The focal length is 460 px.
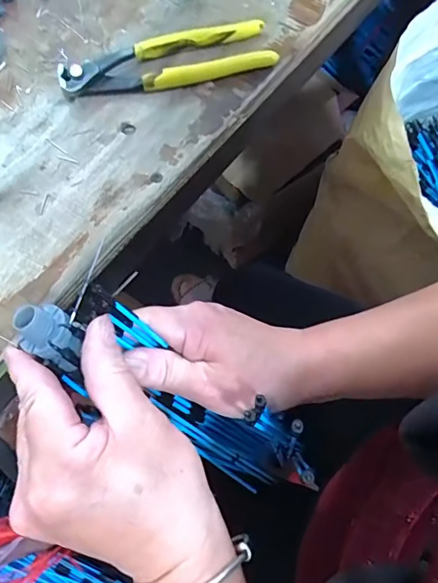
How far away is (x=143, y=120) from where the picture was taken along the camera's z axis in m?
0.35

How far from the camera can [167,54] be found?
0.37 m

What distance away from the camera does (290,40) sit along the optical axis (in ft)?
1.24

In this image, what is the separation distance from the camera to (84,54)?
15.12 inches

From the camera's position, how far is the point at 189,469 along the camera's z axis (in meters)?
0.20

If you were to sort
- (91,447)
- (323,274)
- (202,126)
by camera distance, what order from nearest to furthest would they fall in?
(91,447), (202,126), (323,274)

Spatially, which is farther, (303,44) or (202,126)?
(303,44)

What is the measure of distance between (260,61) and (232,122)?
0.176 feet

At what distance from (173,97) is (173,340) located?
0.692ft

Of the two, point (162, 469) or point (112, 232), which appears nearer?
point (162, 469)

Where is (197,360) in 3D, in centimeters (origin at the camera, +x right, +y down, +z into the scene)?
(-1.1, 3.6, 24.6)

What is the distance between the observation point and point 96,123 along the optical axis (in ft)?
1.16

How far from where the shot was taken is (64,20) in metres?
0.40

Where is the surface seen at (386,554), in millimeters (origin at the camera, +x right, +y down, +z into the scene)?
(87, 137, 241)

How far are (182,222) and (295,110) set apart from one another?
322 mm

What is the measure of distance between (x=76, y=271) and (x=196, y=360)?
0.11 m

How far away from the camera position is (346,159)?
521 mm

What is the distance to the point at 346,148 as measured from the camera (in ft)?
1.65

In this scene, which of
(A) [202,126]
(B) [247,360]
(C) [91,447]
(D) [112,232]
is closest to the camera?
(C) [91,447]

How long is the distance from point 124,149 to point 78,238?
0.260 feet

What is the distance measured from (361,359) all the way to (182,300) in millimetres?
663

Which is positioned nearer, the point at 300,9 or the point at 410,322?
the point at 410,322

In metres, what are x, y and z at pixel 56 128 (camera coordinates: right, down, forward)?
(-0.123, -0.124, 0.352)
